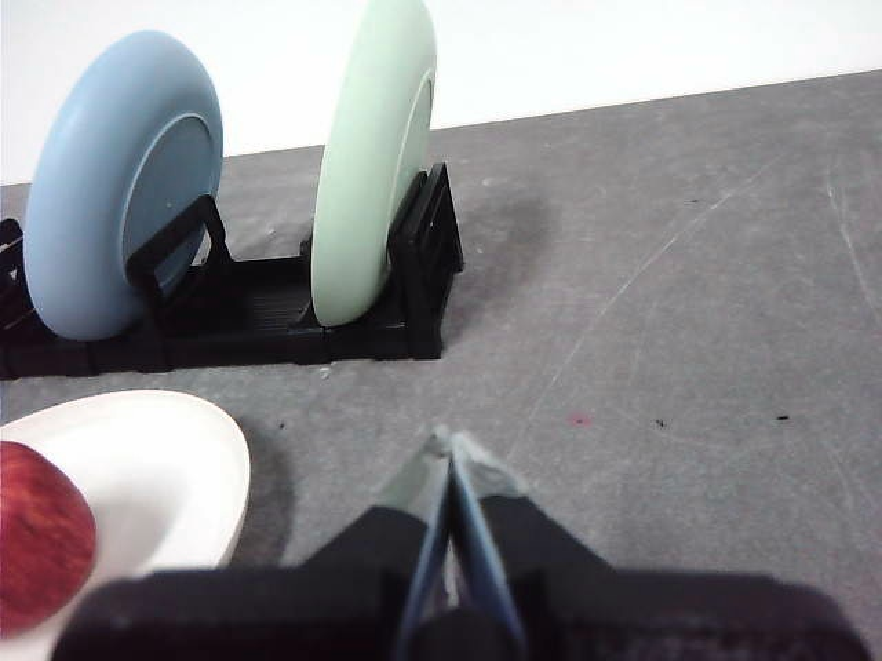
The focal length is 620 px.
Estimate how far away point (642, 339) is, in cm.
34.6
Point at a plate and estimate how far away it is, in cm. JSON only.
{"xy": [132, 150], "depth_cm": 33.1}
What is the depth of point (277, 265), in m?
0.472
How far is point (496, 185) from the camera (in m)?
0.572
